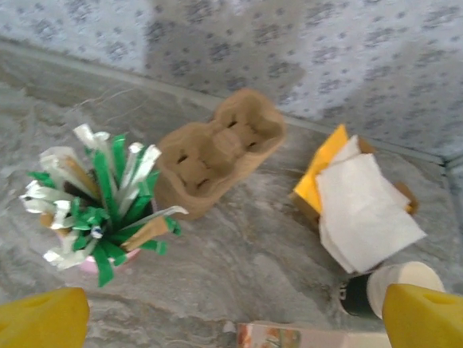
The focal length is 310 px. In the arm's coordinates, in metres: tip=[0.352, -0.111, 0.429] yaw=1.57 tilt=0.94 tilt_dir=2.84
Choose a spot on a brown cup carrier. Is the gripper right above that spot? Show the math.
Brown cup carrier: at (205, 157)
Going straight down, the gripper lands at: (126, 323)
Gap right in the picture ≈ 0.074 m
Gap up in the picture ≈ 0.225 m
Picture right, in the arm's axes = (cos(yaw), sin(yaw)) = (cos(1.57), sin(1.57)) = (0.001, 1.000)
Picture up, in the arm's axes = (-sin(yaw), cos(yaw)) = (-1.000, 0.001)
Move = gap right × picture right + gap up × picture up = 0.074 × (0.001, 1.000) + 0.225 × (-1.000, 0.001) = (-0.225, 0.074) m
Target = tip + move = (0.352, -0.111) + (-0.225, 0.074) = (0.127, -0.037) m
Length of the move = √((-0.225)² + 0.074²) = 0.237 m
Lined up (within 0.02 m)? 0.237 ≥ 0.02, so no
